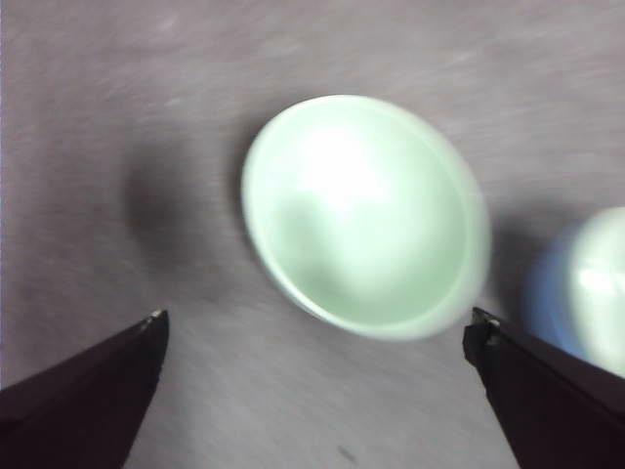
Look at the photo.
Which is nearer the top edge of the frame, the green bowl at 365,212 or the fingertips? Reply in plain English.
The green bowl at 365,212 is closer to the top edge than the fingertips.
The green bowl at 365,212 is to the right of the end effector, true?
Yes
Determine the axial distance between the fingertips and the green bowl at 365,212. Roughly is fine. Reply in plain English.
The fingertips would draw level with the green bowl at 365,212 after a forward move of 17cm.
